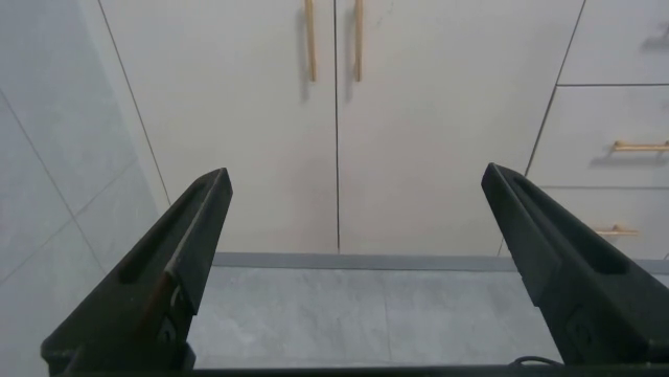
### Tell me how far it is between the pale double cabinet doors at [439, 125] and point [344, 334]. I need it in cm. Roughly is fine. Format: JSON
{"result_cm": 55}

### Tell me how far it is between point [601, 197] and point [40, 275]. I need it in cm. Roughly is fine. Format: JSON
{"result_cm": 110}

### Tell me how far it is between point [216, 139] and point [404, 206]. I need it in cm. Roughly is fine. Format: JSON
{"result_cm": 45}

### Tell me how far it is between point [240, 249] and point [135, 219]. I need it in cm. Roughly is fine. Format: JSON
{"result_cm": 27}

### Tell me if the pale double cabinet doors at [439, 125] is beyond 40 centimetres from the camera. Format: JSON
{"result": true}

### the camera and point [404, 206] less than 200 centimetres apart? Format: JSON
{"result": true}

